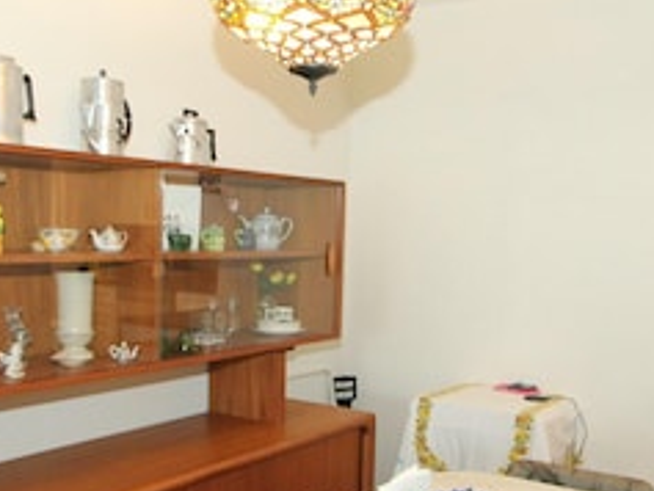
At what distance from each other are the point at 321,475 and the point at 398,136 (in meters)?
1.58

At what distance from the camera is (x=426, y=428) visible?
313 centimetres

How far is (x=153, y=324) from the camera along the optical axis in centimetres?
260

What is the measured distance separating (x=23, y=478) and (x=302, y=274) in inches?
52.1

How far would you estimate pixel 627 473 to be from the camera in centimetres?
312

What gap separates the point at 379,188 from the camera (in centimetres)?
380

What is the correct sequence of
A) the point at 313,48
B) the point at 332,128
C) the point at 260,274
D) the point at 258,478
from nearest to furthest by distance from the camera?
the point at 313,48 → the point at 258,478 → the point at 260,274 → the point at 332,128

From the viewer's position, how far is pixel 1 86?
88.0 inches

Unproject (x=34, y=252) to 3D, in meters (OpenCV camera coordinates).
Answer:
(-0.81, 0.02, 2.32)

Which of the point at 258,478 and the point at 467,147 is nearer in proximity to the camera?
the point at 258,478

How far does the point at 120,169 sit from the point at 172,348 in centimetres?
59

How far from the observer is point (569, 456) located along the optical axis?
3.09m

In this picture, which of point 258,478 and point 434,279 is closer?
point 258,478

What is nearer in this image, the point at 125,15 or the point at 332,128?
the point at 125,15

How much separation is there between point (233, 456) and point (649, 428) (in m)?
1.60

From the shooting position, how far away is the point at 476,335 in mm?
3517

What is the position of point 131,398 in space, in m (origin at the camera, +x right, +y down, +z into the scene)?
(-0.68, 0.54, 2.87)

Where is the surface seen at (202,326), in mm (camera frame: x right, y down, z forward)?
(-426, 288, 2858)

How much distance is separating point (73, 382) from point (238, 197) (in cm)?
100

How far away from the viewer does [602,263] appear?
10.5ft

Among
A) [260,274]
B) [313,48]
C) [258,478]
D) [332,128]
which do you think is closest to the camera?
[313,48]

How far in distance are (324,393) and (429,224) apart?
906 millimetres

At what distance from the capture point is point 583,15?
3.24 m
